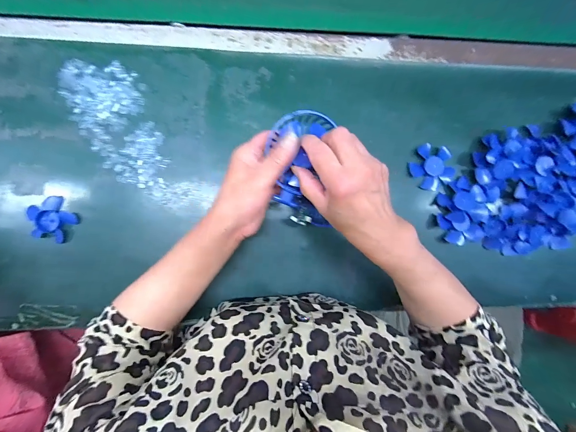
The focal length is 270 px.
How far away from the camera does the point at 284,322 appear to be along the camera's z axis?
0.962 ft

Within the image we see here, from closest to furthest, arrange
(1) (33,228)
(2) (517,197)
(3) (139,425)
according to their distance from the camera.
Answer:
1. (3) (139,425)
2. (1) (33,228)
3. (2) (517,197)

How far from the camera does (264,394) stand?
0.704ft

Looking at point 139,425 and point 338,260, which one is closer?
point 139,425

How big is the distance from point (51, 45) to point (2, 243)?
296 mm

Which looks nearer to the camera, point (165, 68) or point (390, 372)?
point (390, 372)

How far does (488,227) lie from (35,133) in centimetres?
69.7

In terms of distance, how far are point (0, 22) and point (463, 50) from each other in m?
0.685

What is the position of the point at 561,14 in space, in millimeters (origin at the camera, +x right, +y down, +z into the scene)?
(465, -343, 461)

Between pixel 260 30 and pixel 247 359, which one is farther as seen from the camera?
pixel 260 30

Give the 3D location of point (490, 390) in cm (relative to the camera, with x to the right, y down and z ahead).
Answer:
(19.2, 16.5, 25.6)

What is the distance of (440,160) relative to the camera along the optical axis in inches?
16.91

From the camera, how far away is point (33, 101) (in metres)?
0.382

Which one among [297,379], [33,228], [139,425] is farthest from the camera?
[33,228]

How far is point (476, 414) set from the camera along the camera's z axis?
0.711ft

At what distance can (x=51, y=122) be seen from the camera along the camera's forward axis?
38.4 centimetres

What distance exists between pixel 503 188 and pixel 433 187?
0.374 ft

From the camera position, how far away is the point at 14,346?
368mm

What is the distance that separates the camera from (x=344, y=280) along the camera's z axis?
43.1 centimetres

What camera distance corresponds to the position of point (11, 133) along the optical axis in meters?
0.383

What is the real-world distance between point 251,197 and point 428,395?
24.2 centimetres

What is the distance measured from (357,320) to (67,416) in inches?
11.05

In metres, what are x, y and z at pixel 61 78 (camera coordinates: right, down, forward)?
(-0.321, -0.195, 0.382)
